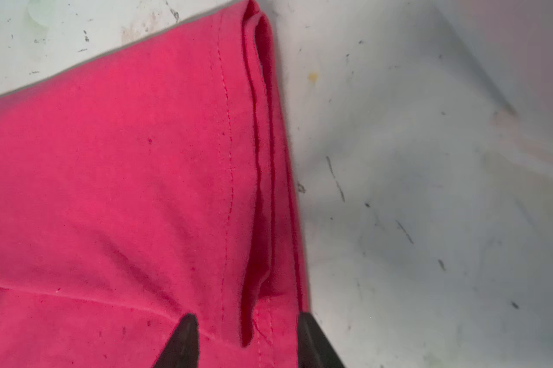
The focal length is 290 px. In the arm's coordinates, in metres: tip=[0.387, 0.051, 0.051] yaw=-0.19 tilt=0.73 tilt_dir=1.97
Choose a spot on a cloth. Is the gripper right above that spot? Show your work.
Cloth: pixel (28, 234)
Where the gripper would land: (275, 294)
Error right in the image ~ -0.168 m
Error up in the image ~ 0.018 m
Image right, in the arm's axes = (cos(yaw), sin(yaw)) = (cos(-0.19), sin(-0.19)) = (0.982, -0.189)
Image up, in the arm's axes = (-sin(yaw), cos(yaw)) = (0.189, 0.982)
Move = error right * image right + error up * image up = -0.168 * (0.982, -0.189) + 0.018 * (0.189, 0.982) = (-0.162, 0.049) m
Goal = tip + move = (0.387, 0.051) + (-0.162, 0.049) = (0.225, 0.100) m
Distance to move = sqrt((-0.162)**2 + 0.049**2) = 0.169 m
Lined up (within 0.02 m)? 0.169 >= 0.02, so no
